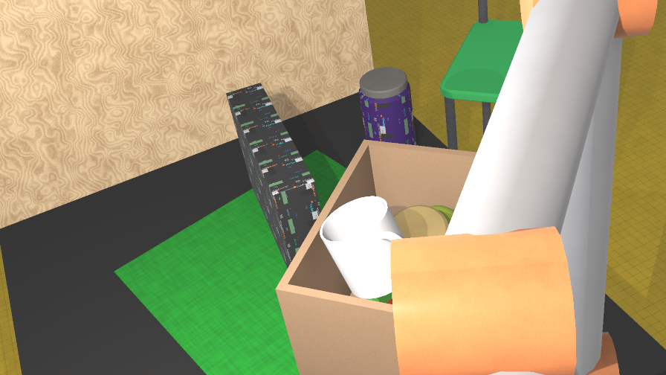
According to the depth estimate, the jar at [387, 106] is 129 centimetres from the camera.
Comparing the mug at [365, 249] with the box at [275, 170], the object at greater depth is the box.
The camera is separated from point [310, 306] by 92 centimetres.
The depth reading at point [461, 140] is 276 centimetres.
